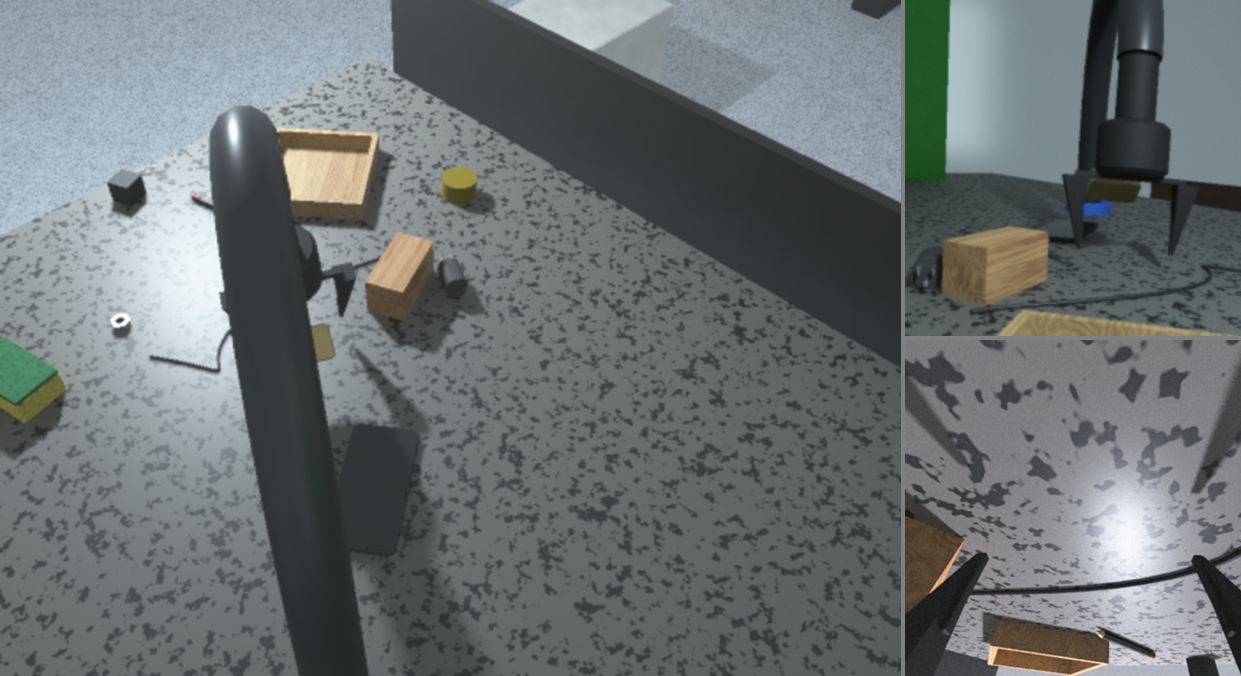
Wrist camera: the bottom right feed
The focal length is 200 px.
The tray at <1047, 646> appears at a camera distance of 25.4 cm.
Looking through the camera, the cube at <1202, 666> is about 28.8 cm away.
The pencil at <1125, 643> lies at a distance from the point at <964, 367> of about 31.4 cm.
